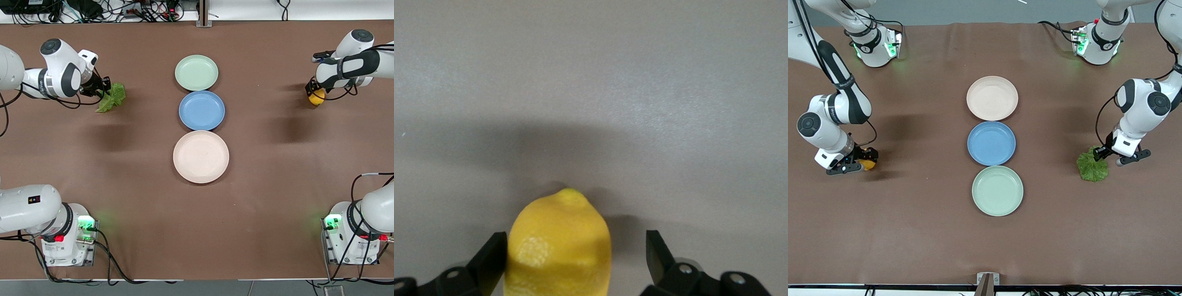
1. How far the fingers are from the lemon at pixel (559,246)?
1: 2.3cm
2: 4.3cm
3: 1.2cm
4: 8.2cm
2
